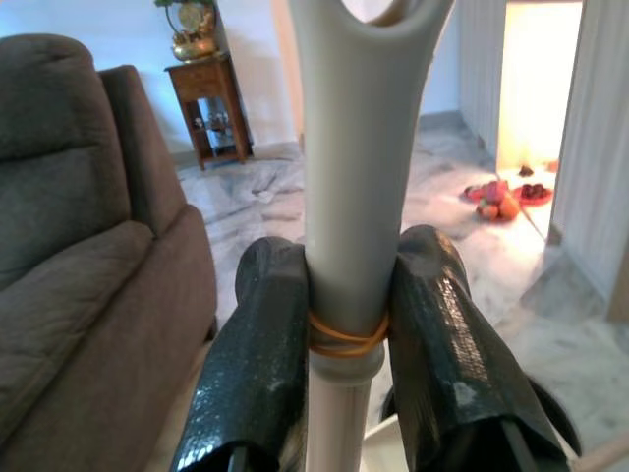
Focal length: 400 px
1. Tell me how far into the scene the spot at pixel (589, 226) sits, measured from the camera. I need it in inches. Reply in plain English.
46.2 in from the camera.
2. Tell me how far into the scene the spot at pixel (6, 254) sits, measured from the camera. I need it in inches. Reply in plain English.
That's 33.5 in.
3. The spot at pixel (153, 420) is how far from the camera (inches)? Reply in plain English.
It's 34.2 in away.
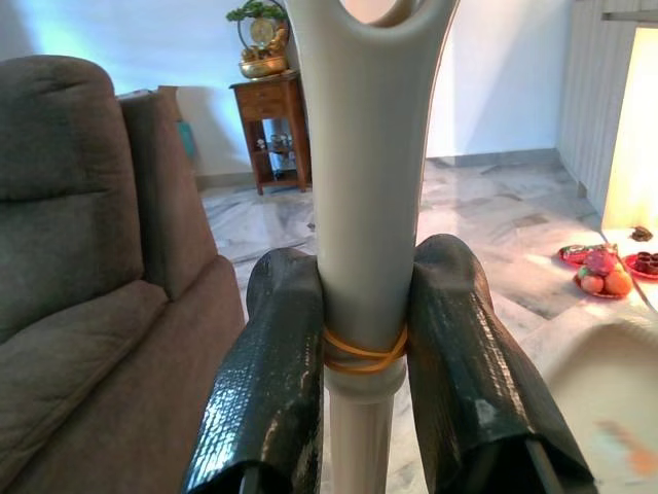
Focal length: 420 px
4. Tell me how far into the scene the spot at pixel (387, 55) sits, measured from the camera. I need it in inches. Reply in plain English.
2.4 in from the camera.
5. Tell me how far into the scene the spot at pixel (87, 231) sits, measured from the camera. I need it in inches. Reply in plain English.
That's 29.5 in.
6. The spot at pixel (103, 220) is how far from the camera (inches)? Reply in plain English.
It's 29.7 in away.
